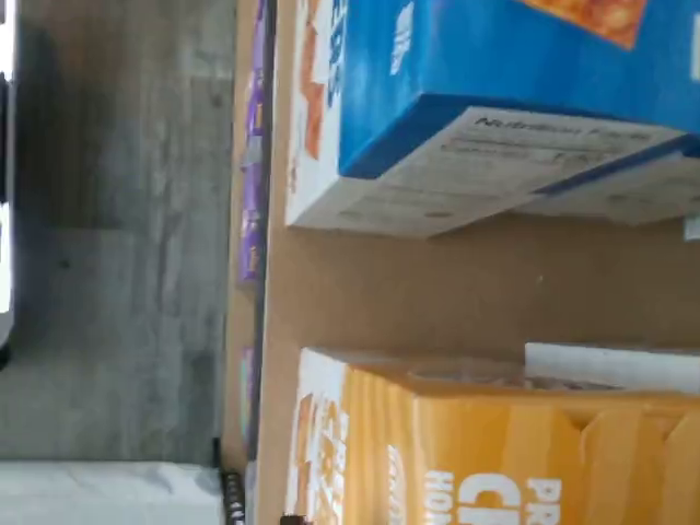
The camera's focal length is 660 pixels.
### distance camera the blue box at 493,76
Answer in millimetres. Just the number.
120

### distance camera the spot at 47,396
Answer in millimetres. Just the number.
960

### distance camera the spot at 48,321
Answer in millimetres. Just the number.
966

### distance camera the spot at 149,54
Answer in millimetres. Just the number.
1020

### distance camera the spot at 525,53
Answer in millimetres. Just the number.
121

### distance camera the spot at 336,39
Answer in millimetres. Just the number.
211

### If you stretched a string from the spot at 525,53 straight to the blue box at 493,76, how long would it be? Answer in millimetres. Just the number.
7

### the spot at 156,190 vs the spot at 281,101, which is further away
spot at 156,190

